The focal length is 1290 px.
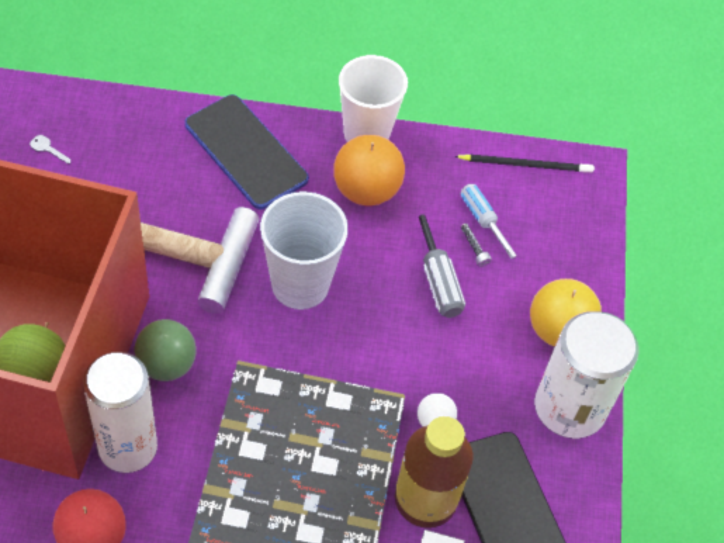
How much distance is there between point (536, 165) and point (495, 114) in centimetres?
103.5

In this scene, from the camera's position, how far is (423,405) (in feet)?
3.831

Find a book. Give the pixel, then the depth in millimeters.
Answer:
(293, 501), 1120 millimeters

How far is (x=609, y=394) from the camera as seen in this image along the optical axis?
1.123 metres

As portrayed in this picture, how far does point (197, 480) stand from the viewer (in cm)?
114.2

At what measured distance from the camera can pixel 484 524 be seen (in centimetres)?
113.3

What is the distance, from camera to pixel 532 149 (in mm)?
1374

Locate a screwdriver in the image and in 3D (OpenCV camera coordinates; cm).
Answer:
[484, 214], at (12.1, -5.6, 130.2)

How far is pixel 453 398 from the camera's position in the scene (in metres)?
1.207

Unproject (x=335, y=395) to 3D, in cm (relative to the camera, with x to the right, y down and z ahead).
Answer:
(-2.4, 11.3, 117.9)

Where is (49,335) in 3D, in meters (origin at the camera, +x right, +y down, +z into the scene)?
(-0.279, 0.057, 1.139)

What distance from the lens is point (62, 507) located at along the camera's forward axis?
1.067 meters

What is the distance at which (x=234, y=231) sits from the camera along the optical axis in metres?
1.258

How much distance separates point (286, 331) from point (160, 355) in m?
0.137
